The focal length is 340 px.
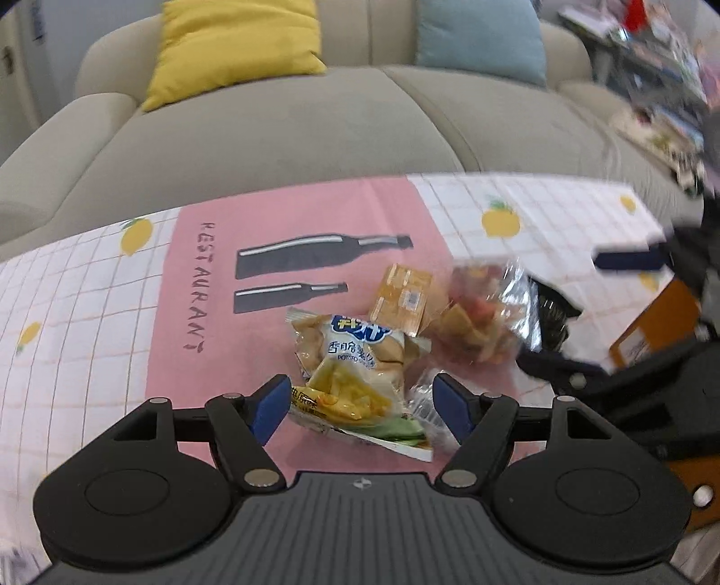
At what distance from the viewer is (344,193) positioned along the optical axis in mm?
382

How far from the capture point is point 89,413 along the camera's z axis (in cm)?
20.2

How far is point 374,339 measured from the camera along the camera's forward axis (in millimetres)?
199

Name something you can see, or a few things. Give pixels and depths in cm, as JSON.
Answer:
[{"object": "beige sofa", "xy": [279, 131], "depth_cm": 47.4}, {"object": "orange packet", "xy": [403, 299], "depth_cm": 25.6}, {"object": "potato chip bag", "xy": [349, 360], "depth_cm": 18.3}, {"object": "tablecloth", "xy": [81, 288], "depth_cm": 28.0}]

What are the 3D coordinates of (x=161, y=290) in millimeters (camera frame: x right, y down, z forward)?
(-194, -11, 284)

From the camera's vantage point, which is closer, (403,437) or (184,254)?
(403,437)

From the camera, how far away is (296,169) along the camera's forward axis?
0.42m

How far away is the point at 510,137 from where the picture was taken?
20.60 inches

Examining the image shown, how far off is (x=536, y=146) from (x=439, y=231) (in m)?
0.36

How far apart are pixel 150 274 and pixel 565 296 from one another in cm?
39.0

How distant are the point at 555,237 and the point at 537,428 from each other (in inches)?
13.69

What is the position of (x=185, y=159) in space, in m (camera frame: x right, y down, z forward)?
(-0.271, -0.218, 0.432)

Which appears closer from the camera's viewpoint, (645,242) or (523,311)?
(523,311)

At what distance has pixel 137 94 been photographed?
2.285 feet

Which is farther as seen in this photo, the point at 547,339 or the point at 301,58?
the point at 301,58

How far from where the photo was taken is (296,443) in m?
0.21

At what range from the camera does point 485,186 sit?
410 millimetres

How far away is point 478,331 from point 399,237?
0.15m
